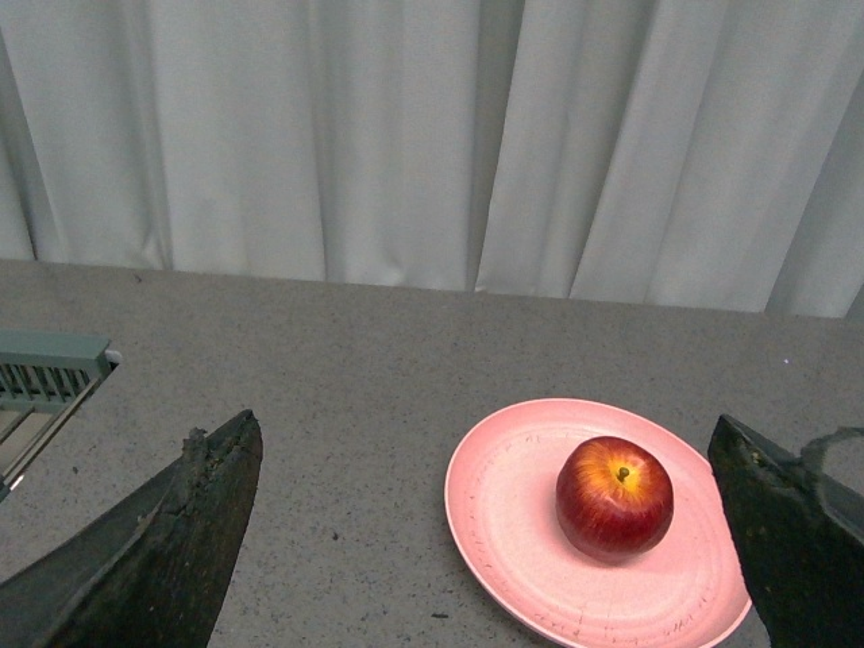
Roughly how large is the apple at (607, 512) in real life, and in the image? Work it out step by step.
Actual size ≈ 8.3 cm
Edge pixels: (587, 553), (640, 447)
Size in the image = √((640 − 587)² + (553 − 447)²) = 119 px
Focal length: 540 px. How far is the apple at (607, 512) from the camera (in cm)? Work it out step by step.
Depth = focal length × actual size / size in the image = 540 × 8.3 / 119 = 37.7 cm
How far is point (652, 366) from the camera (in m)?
0.609
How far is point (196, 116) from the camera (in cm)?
61.7
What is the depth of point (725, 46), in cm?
56.3
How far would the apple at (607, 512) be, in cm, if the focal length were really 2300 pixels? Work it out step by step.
Depth = focal length × actual size / size in the image = 2300 × 8.3 / 119 = 160.4 cm
